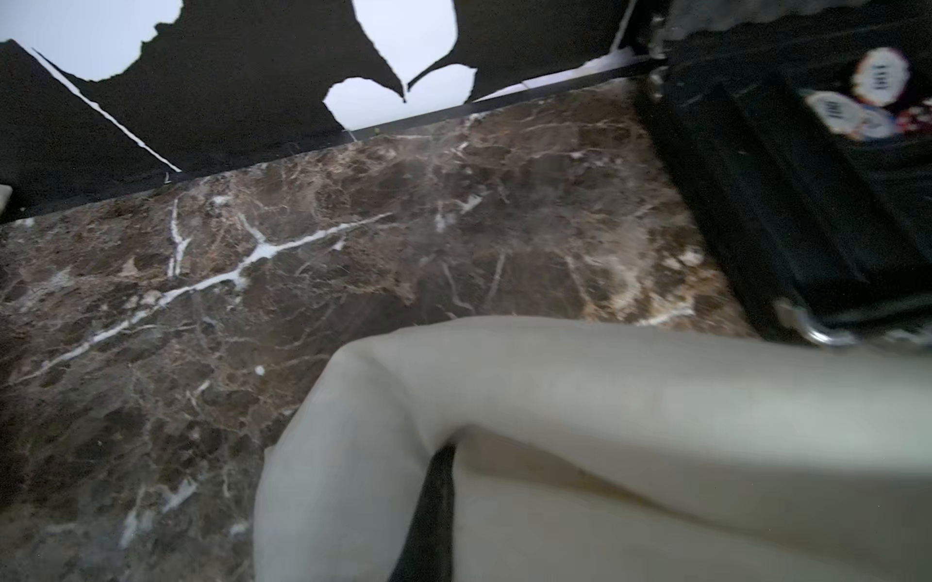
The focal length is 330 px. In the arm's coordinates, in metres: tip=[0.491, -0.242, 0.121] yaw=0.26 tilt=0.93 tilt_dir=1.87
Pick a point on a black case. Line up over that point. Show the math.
Black case: pixel (810, 204)
Going straight down, the gripper lands at: (467, 461)
Offset right in the image ≈ 0.226 m
Offset up in the image ≈ 0.139 m
Image right, in the arm's axes = (cos(yaw), sin(yaw)) = (cos(0.26), sin(0.26)) = (0.966, 0.257)
Image up, in the arm's axes = (-sin(yaw), cos(yaw)) = (-0.257, 0.966)
Move = offset right * image right + offset up * image up = 0.226 * (0.966, 0.257) + 0.139 * (-0.257, 0.966) = (0.183, 0.192) m
Goal = tip + move = (0.491, -0.242) + (0.183, 0.192) = (0.674, -0.050) m
Length of the move = sqrt(0.183^2 + 0.192^2) = 0.265 m
Lined up before the move (within 0.02 m)? 0.265 >= 0.02, so no
